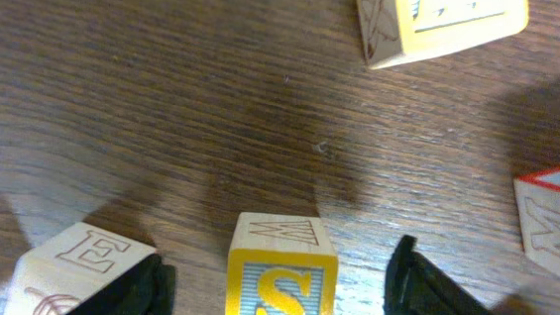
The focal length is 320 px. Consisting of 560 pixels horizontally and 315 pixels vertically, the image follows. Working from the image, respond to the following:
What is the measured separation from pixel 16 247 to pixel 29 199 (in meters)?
0.020

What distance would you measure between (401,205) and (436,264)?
2.7 cm

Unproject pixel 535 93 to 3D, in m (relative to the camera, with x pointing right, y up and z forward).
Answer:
(0.089, 0.022, 0.116)

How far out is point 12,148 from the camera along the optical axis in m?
0.112

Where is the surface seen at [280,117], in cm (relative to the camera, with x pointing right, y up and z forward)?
(0.0, 1.4, 11.4)

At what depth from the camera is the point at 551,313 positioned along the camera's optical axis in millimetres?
128

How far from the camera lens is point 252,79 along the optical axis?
112 millimetres

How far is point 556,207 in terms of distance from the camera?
0.340 feet

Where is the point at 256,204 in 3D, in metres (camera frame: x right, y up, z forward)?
(-0.009, -0.017, 0.118)

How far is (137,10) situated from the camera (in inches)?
4.20

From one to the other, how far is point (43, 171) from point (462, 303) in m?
0.134

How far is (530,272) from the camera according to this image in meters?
0.125

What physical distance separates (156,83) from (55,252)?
0.062 metres

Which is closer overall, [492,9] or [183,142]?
[492,9]

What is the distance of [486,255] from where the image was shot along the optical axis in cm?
12.4

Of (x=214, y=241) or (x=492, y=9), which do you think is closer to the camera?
(x=492, y=9)

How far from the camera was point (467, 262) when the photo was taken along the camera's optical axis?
12.4 centimetres

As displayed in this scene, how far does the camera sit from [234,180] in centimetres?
11.6

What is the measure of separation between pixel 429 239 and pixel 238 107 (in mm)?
85

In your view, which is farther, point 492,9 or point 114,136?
point 114,136

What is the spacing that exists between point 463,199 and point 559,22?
0.067 meters
